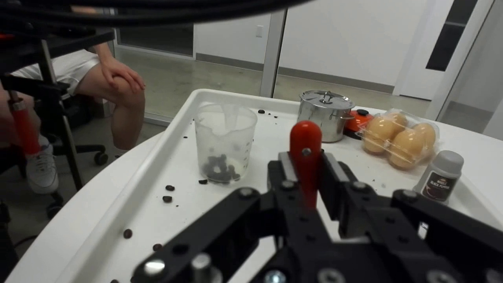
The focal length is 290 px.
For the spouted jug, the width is 70mm.
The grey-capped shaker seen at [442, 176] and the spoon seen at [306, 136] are 305mm apart.
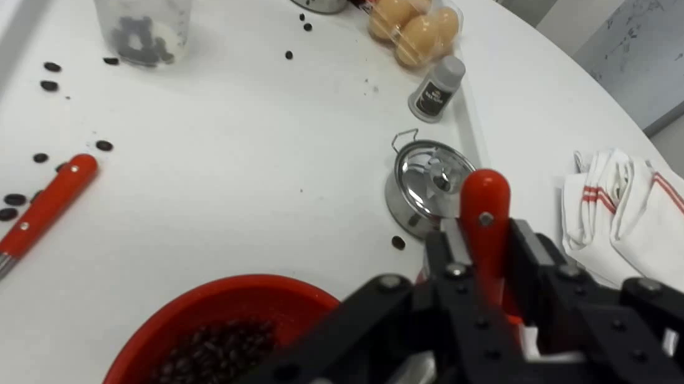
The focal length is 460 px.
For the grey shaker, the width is 37mm.
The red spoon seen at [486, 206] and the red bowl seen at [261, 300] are 190mm apart.
